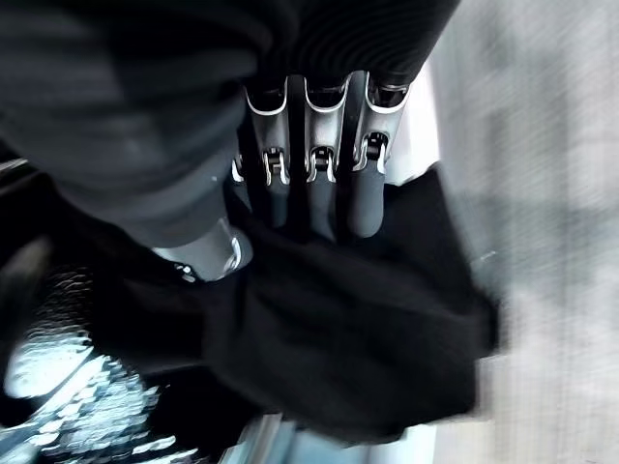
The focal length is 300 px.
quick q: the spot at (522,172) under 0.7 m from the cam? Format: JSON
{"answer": true}
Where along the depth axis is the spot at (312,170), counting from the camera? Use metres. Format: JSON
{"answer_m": 0.106}
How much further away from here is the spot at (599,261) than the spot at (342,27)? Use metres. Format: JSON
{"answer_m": 0.249}
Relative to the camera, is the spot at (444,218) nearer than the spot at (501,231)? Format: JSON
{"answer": true}
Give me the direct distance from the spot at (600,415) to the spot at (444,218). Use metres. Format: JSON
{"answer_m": 0.410}
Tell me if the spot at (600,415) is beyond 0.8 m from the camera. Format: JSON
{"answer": false}
